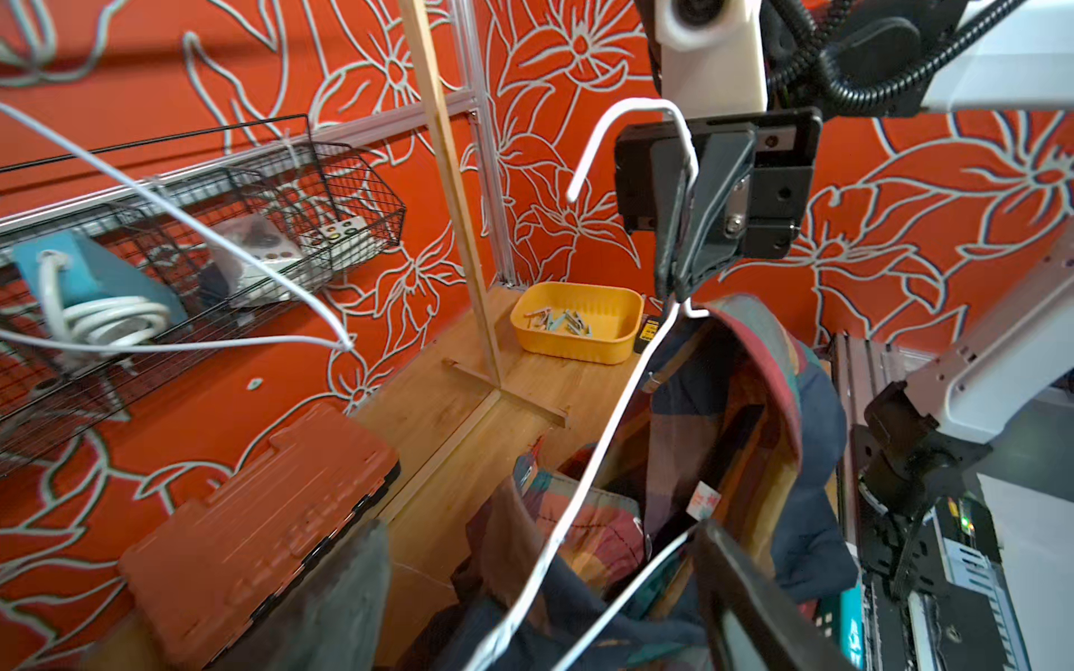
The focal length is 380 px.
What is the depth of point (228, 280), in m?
0.398
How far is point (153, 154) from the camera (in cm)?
40.3
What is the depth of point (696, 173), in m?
0.178
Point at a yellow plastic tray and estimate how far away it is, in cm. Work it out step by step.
Position in the image: (609, 306)
Opposite edges: (511, 311), (637, 329)
Apparent size = √((637 - 511)² + (329 - 311)²) = 127 px
True size ≈ 25.1 cm
Distance = focal length × true size / apparent size = 380 × 25.1 / 127 = 75.1 cm
